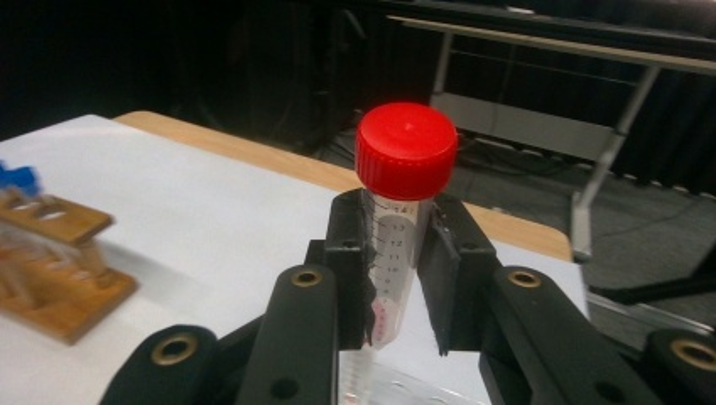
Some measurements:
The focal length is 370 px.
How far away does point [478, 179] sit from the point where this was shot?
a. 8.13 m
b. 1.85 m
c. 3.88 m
b. 1.85 m

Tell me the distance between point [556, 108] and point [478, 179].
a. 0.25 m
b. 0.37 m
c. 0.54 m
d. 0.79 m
c. 0.54 m

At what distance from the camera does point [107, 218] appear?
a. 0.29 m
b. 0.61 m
a. 0.29 m

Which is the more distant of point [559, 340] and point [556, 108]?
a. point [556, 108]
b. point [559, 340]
a. point [556, 108]

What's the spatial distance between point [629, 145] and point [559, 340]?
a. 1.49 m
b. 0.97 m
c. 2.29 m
c. 2.29 m

